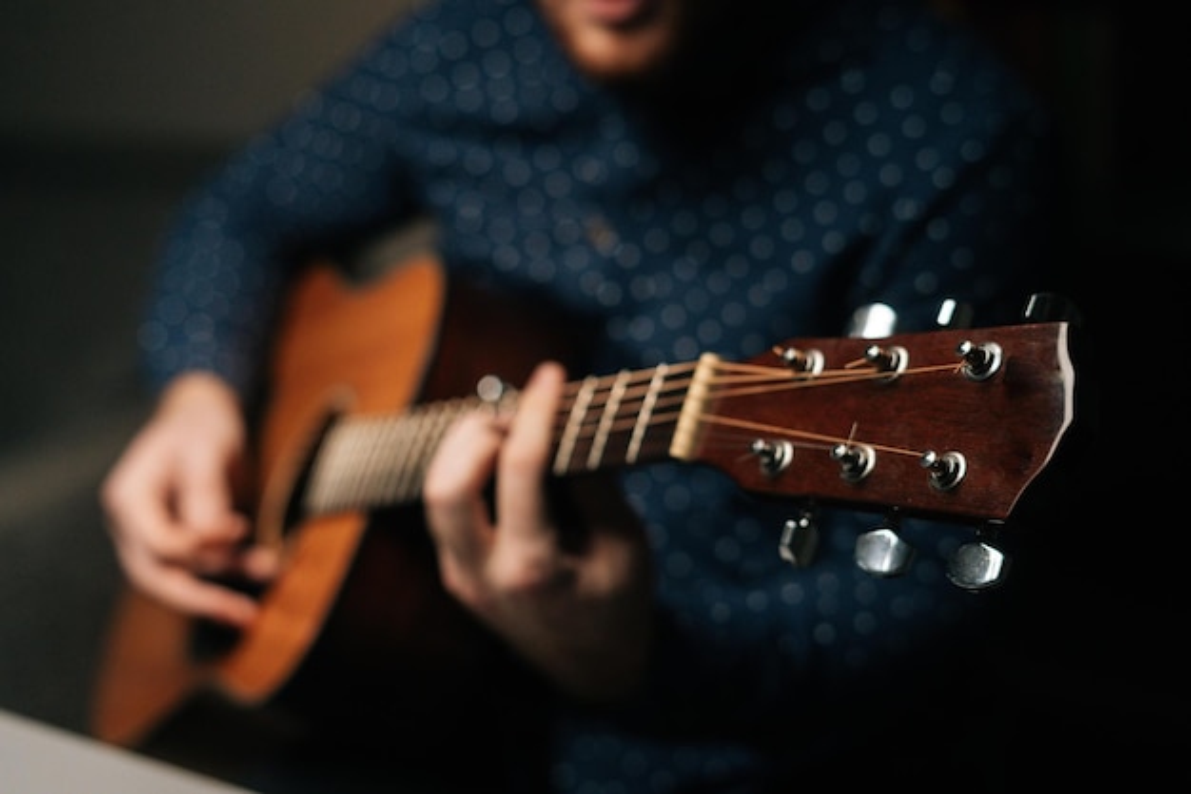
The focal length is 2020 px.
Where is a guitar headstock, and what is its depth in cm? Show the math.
Position in the image: (889, 417)
Endpoints: (676, 433), (1072, 410)
Apparent size = √((1072 - 676)² + (433 - 410)²) = 397 px
True size ≈ 15.9 cm
Depth = focal length · true size / apparent size = 2020 · 15.9 / 397 = 80.9 cm
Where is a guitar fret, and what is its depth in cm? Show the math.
Position in the image: (573, 425)
Endpoints: (558, 473), (592, 376)
Apparent size = √((592 - 558)² + (473 - 376)²) = 103 px
True size ≈ 4.9 cm
Depth = focal length · true size / apparent size = 2020 · 4.9 / 103 = 96.1 cm
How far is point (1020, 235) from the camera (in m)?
1.020
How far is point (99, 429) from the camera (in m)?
1.420
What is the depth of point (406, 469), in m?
1.076
